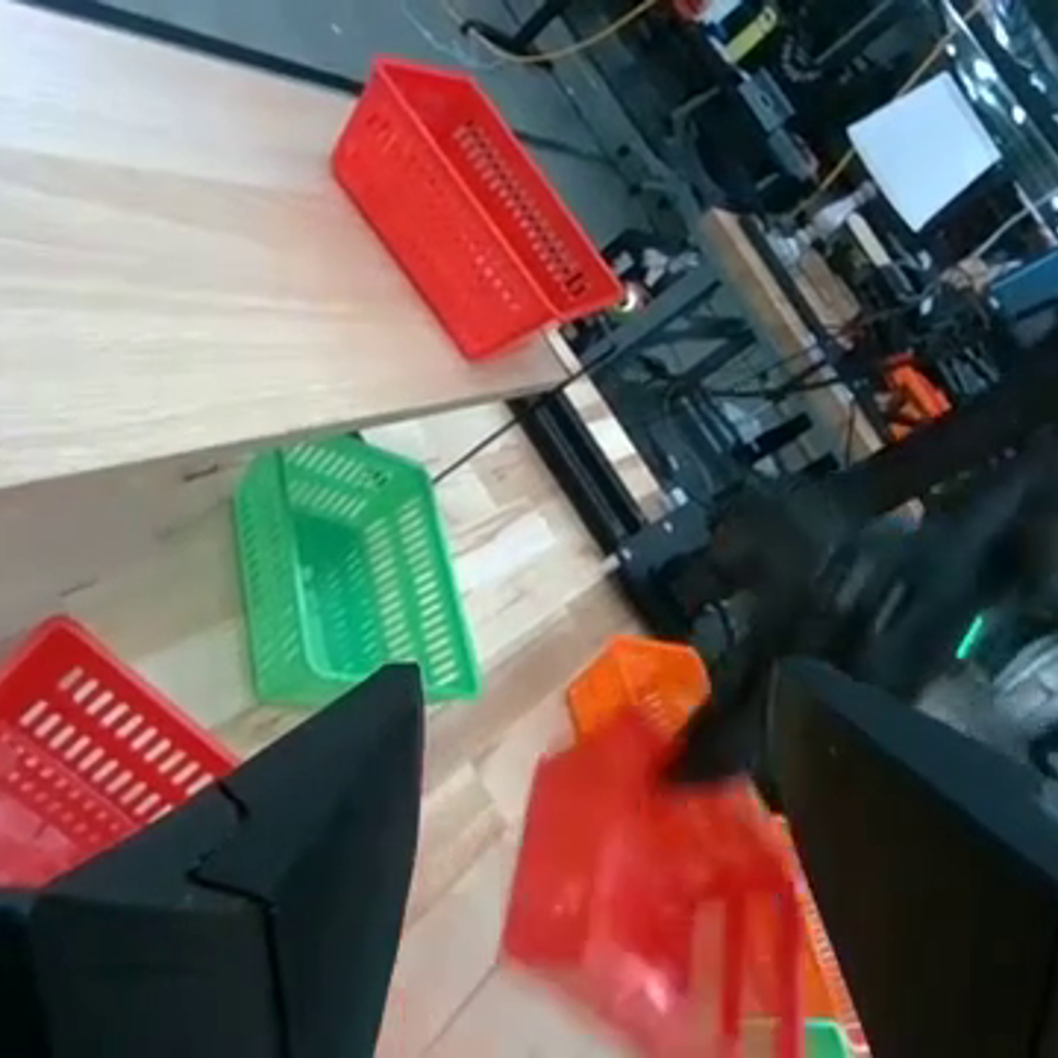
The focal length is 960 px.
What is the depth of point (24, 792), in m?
0.357
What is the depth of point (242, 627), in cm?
48.0
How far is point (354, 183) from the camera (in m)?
0.467
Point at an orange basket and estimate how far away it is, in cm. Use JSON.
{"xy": [648, 677], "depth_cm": 66.0}
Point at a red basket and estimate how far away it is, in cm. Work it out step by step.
Pixel: (430, 163)
Endpoints: (369, 80), (547, 325)
Size in pixels = sqrt((547 - 369)^2 + (325 - 80)^2) = 303 px
Actual size ≈ 14.1 cm
Depth = focal length * actual size / size in pixels = 960 * 14.1 / 303 = 44.7 cm
